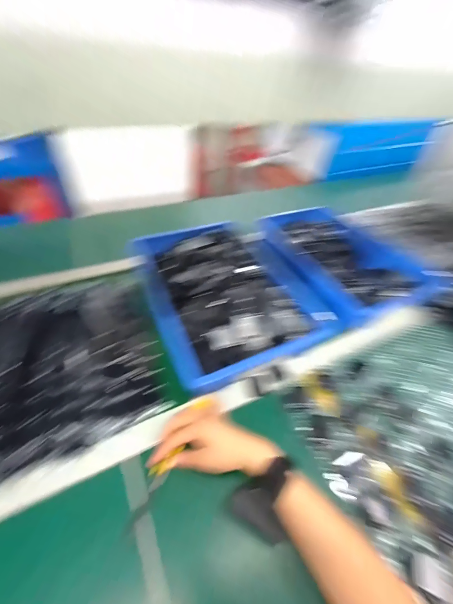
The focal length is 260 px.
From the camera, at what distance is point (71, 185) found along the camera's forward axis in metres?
1.180

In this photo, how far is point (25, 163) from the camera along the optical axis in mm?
1221

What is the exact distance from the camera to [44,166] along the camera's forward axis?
1.299 m

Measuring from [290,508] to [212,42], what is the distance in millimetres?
1796

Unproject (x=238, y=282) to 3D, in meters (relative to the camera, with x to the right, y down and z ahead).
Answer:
(0.023, -0.038, 0.510)

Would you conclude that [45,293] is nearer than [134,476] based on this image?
No

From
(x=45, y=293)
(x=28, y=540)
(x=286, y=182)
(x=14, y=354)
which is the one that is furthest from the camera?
(x=286, y=182)

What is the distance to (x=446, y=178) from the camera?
1.114 m

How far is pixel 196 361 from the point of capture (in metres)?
0.423

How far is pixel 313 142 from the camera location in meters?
1.424

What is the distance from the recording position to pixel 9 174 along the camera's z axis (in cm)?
121.3

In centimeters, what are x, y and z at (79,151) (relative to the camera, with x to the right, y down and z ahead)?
(-63.6, -65.2, 113.9)

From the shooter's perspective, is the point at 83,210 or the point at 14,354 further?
the point at 83,210

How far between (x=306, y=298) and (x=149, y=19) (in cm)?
145.4

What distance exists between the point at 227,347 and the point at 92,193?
3.849 feet

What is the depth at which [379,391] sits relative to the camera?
0.468m

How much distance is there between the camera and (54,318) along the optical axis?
500 mm

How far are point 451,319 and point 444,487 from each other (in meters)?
0.375

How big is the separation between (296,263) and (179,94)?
130.7 centimetres

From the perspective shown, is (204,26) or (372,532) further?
(204,26)

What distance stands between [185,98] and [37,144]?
76.4 cm

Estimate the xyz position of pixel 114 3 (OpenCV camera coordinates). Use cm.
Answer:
(-45.9, -122.1, 107.7)

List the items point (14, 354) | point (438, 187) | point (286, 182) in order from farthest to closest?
point (286, 182)
point (438, 187)
point (14, 354)
